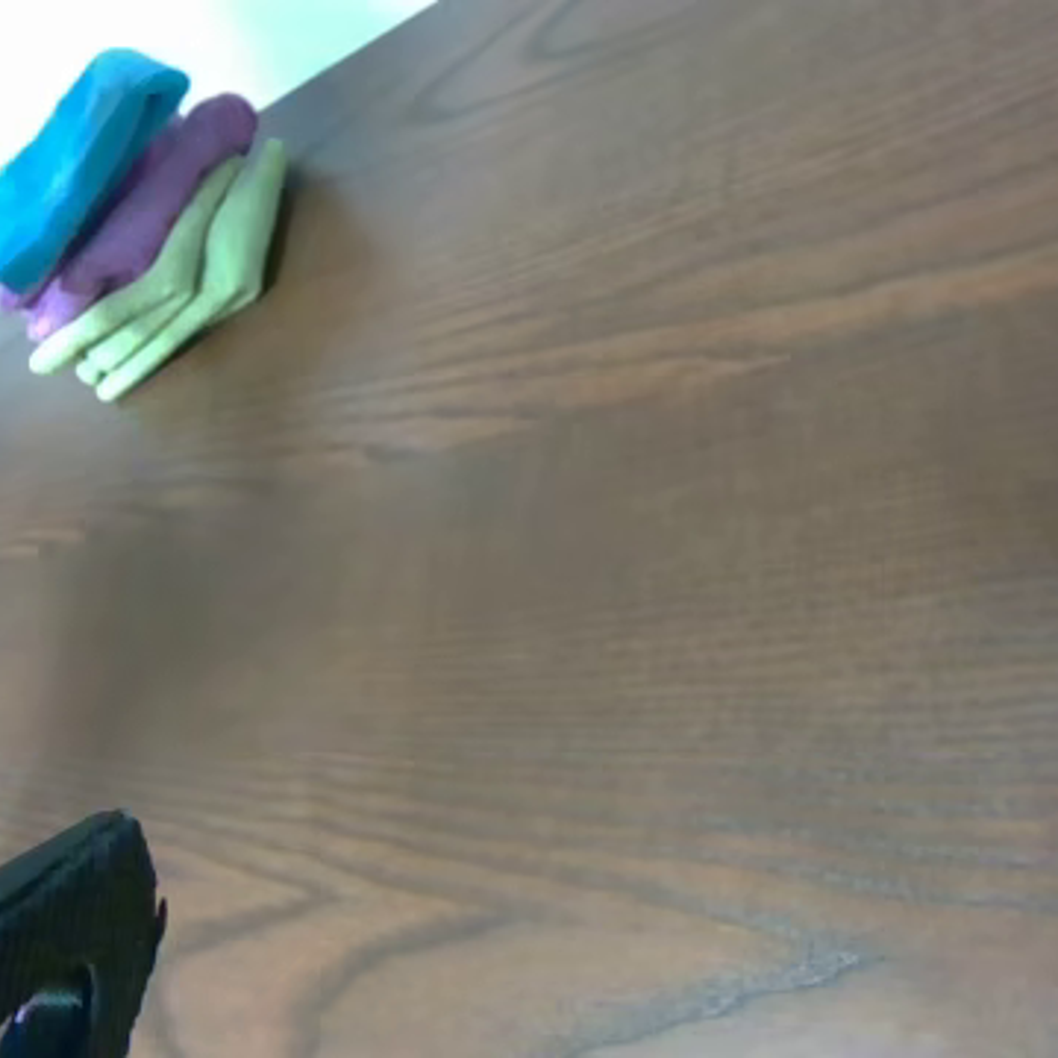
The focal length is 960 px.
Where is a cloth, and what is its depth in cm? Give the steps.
Location: (36, 204)
Edge pixels: (36, 137), (108, 193)
Apparent size = sqrt((108 - 36)**2 + (193 - 137)**2) = 91 px
Physical size ~ 5.0 cm
Depth = focal length * physical size / apparent size = 960 * 5.0 / 91 = 52.7 cm
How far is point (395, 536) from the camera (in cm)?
39.5
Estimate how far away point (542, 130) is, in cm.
46.1
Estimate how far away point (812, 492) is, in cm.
28.7
